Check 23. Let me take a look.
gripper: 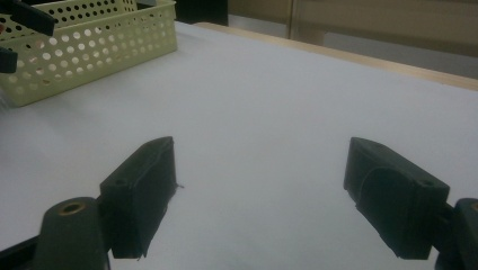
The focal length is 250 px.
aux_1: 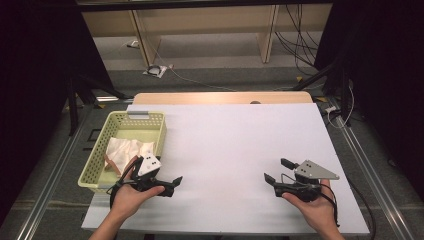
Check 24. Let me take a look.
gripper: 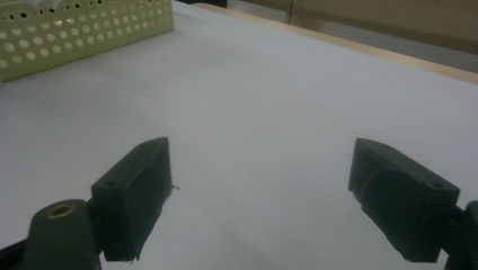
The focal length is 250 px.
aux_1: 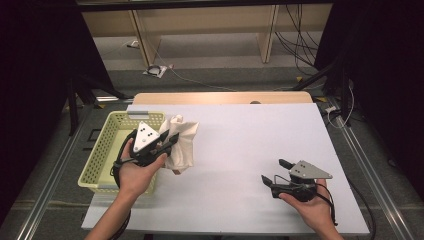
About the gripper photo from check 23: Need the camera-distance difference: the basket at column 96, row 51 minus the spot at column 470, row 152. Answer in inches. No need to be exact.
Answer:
5 in.
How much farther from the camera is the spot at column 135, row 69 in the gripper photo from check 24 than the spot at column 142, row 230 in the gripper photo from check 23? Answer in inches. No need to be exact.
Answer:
10 in.
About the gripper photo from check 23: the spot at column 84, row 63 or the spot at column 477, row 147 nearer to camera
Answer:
The spot at column 477, row 147.
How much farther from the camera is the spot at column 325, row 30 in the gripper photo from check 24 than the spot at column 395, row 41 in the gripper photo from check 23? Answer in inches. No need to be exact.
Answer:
9 in.
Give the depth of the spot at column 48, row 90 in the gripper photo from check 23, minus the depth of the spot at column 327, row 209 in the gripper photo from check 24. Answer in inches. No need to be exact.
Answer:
7 in.
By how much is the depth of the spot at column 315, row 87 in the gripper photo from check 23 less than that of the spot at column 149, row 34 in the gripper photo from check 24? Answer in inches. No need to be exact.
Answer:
3 in.
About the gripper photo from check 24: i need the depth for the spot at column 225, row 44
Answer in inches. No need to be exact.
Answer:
16 in.
